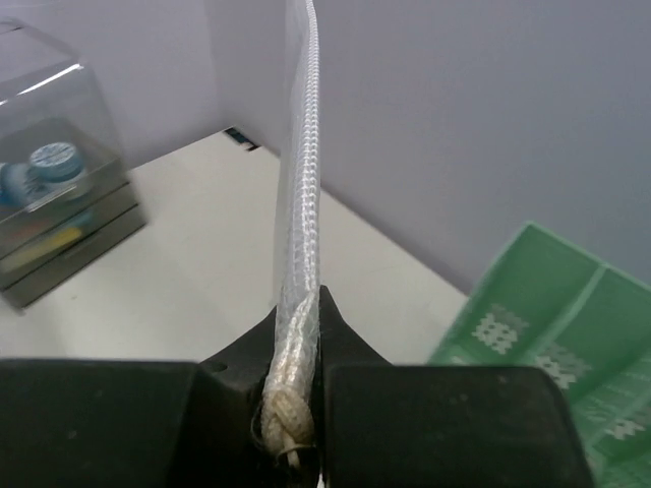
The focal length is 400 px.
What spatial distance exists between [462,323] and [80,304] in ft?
1.919

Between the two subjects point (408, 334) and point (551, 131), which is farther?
point (408, 334)

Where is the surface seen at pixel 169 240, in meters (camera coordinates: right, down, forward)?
(-0.290, -0.018, 0.735)

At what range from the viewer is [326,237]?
758 millimetres

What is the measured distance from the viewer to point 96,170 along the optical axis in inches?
23.80

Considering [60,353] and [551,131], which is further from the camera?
[60,353]

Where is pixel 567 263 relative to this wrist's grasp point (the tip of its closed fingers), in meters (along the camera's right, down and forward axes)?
(0.253, -0.002, 0.255)

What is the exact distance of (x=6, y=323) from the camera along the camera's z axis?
23.85 inches

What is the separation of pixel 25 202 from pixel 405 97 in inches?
22.19

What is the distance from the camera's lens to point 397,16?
52.9 cm

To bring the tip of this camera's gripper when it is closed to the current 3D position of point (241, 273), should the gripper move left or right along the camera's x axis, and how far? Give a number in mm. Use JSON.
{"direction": "left", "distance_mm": 139}

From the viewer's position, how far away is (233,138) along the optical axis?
37.53 inches

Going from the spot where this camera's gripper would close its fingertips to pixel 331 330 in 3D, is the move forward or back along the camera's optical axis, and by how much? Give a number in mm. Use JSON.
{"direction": "back", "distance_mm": 52}

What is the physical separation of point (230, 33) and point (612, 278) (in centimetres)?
78.4

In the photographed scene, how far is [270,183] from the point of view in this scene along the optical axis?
85.3 cm

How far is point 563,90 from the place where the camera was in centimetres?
43.4

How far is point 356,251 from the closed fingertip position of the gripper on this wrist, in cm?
59.2

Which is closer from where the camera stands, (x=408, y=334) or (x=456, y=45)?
(x=456, y=45)

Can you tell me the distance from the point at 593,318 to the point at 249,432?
0.470m

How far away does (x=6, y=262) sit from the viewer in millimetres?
565

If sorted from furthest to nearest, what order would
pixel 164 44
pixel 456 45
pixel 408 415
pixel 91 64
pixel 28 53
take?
pixel 164 44 > pixel 91 64 > pixel 28 53 > pixel 456 45 > pixel 408 415

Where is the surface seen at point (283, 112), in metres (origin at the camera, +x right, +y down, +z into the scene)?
(-0.088, -0.284, 0.821)

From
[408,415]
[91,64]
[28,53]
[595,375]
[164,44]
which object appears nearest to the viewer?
[408,415]

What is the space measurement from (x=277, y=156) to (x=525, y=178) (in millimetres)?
561

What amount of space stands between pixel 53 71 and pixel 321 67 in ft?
1.309

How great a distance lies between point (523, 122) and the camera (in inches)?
18.97

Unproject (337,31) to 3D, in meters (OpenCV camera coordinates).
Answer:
(0.017, -0.341, 0.615)
